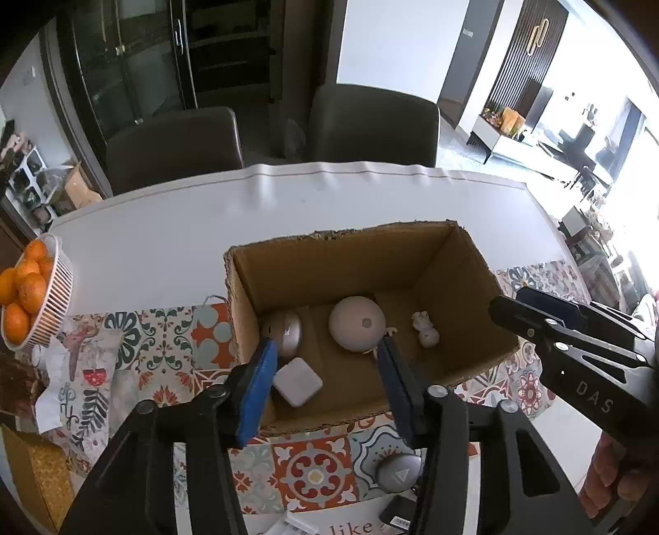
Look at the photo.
Operator: Report the depth value at the grey round disc seen at (398, 473).
Robot: 223 millimeters
Operator: How far is it from the grey round disc seen at (398, 473) over to the patterned mat seen at (156, 350)?
Robot: 356 millimeters
Operator: the depth at the small white figurine seen at (425, 328)?
Robot: 316 millimeters
Operator: the depth at the cardboard box seen at (329, 264)?
Robot: 253 millimeters
Operator: For this image, determine the depth of the patterned mat seen at (156, 350).
Robot: 291 millimeters
Operator: Is it the pale round ball seen at (357, 324) or the white square block seen at (297, 381) that's closer to the camera?
Robot: The white square block
